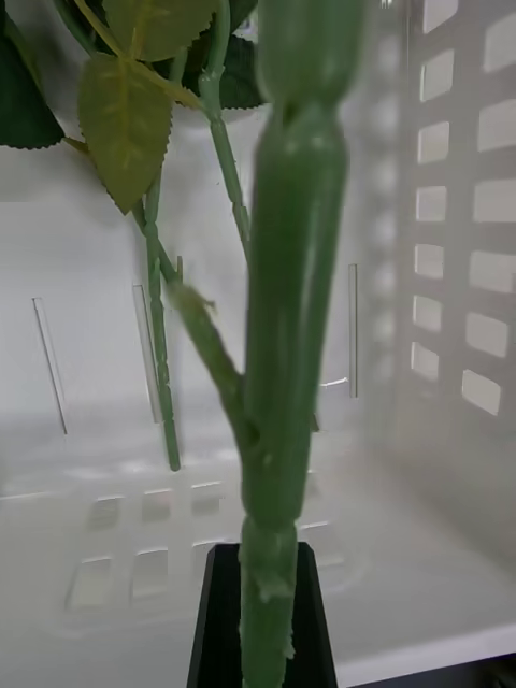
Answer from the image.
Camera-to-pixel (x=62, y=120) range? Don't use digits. Eighteen centimetres
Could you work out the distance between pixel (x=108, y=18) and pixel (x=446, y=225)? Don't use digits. Fifteen centimetres
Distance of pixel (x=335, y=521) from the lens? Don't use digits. Twenty centimetres
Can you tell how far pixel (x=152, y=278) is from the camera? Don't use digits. Twenty centimetres
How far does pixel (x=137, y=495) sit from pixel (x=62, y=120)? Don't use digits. Nineteen centimetres
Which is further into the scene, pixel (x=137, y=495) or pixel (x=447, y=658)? Pixel (x=137, y=495)
